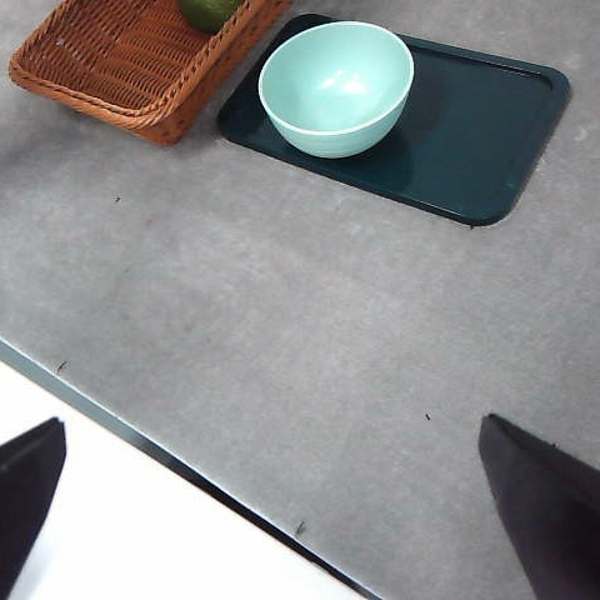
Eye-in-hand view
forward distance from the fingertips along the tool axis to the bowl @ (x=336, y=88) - 16.6 inches
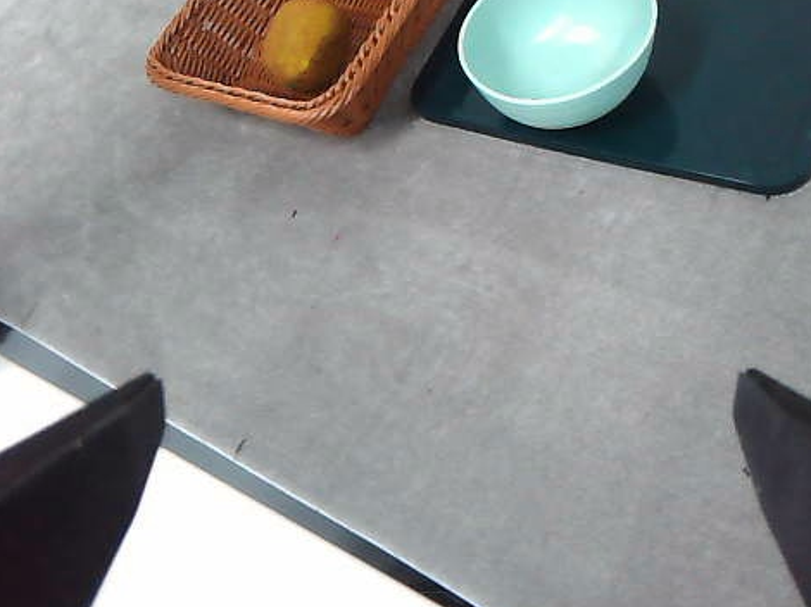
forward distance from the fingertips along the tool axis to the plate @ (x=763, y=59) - 14.5 inches
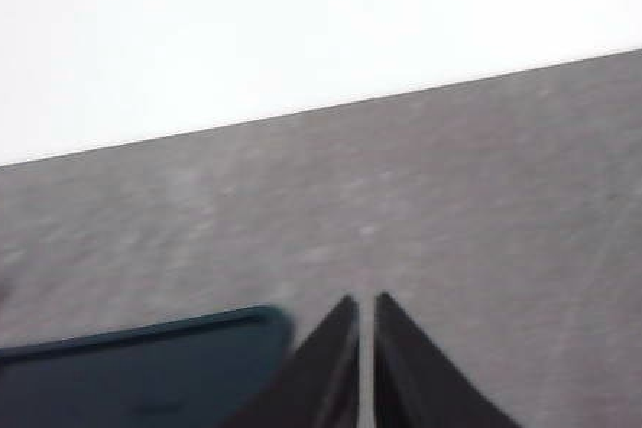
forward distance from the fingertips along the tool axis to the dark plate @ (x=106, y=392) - 8.8 inches
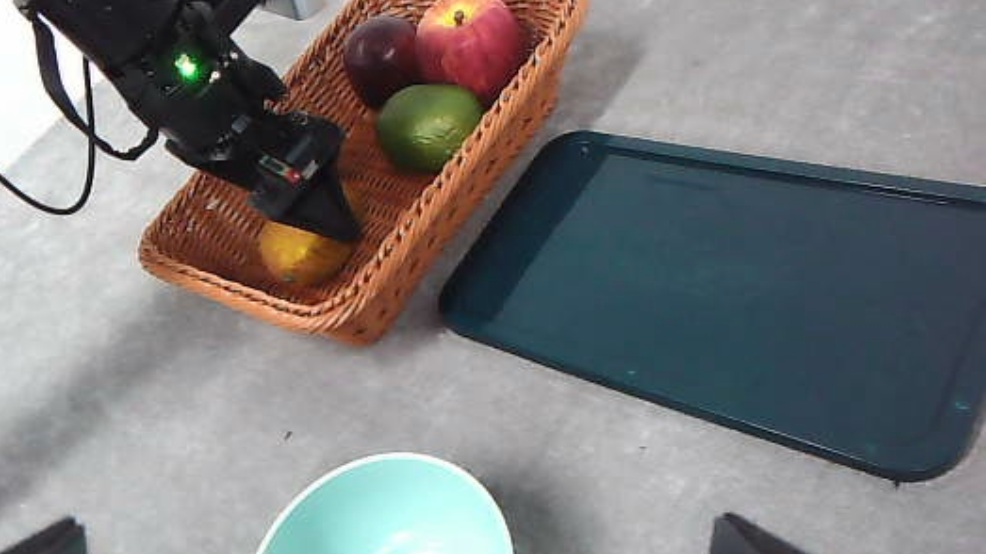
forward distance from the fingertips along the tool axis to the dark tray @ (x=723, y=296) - 12.0 inches
